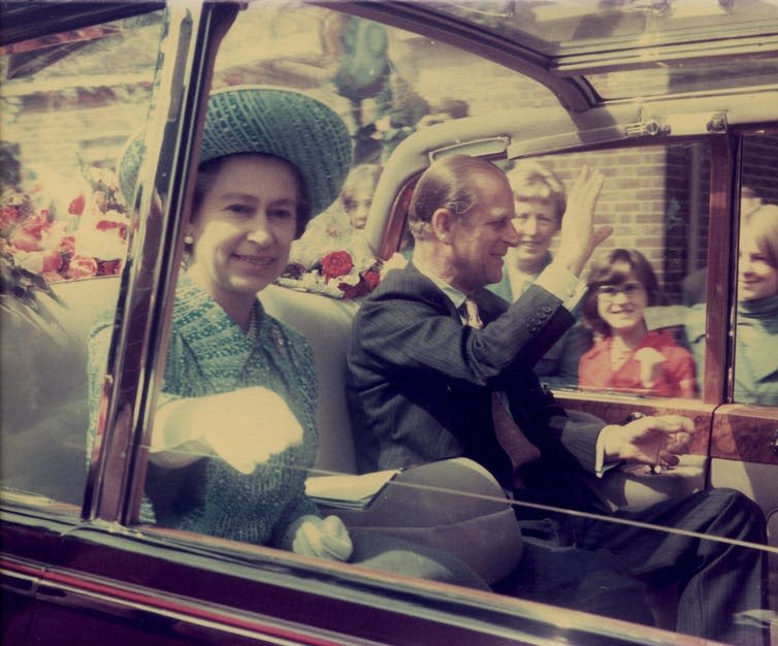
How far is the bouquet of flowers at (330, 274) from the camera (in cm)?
193.3
